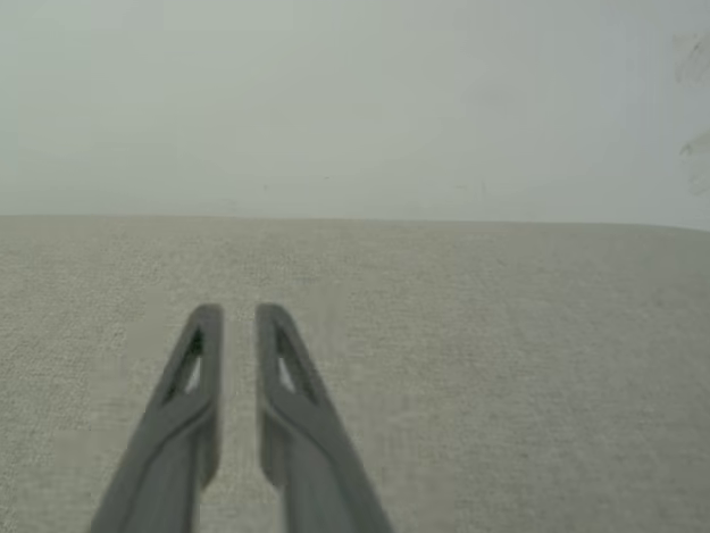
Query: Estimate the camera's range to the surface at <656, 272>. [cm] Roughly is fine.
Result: Approx. 41 cm.
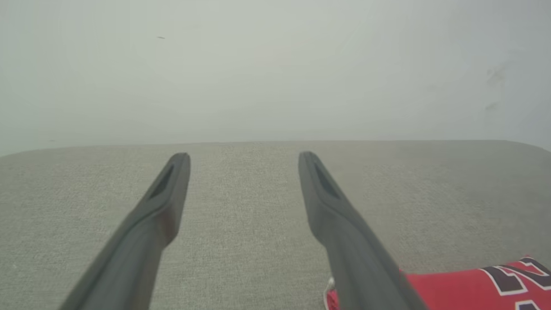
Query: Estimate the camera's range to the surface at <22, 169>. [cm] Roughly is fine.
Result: Approx. 38 cm.
